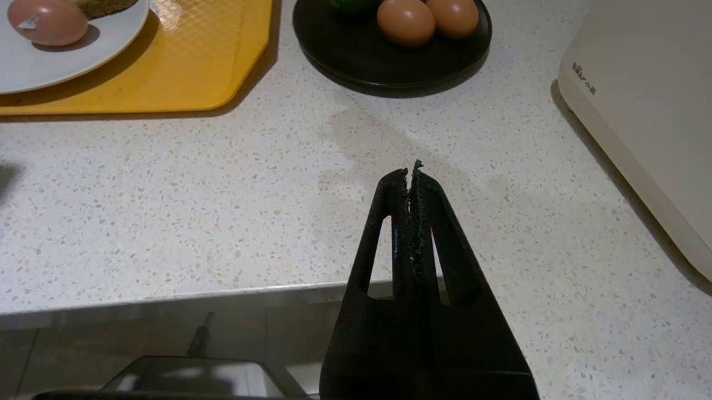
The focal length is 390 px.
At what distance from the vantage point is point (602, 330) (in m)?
0.263

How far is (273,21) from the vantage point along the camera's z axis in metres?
0.421

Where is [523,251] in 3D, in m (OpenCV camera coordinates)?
(0.127, 0.039, 0.293)

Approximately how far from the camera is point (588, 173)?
33.0 cm

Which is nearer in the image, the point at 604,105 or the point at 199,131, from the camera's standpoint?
the point at 604,105

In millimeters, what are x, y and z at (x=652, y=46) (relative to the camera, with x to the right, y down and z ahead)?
(201, -104, 258)

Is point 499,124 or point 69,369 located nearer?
point 499,124

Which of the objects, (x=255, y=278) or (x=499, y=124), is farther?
(x=499, y=124)

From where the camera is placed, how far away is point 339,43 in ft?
1.291

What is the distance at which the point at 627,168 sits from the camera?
303 mm

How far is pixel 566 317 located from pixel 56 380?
112.1 centimetres

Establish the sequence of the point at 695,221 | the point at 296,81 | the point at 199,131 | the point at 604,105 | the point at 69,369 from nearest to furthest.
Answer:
1. the point at 695,221
2. the point at 604,105
3. the point at 199,131
4. the point at 296,81
5. the point at 69,369

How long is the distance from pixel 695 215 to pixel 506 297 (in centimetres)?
13.8

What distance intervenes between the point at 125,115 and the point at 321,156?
7.01 inches

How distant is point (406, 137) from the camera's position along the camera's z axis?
344mm

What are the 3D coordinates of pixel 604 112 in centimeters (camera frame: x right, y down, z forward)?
(19.9, -7.1, 30.7)

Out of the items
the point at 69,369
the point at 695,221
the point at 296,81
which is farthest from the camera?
the point at 69,369

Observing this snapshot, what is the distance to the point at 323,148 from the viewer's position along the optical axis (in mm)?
336

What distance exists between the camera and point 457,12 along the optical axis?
14.73 inches

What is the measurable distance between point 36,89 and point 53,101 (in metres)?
0.024

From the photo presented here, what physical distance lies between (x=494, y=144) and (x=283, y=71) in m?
0.210

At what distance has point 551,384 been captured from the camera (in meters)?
0.245

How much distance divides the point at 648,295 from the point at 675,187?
8.0 cm
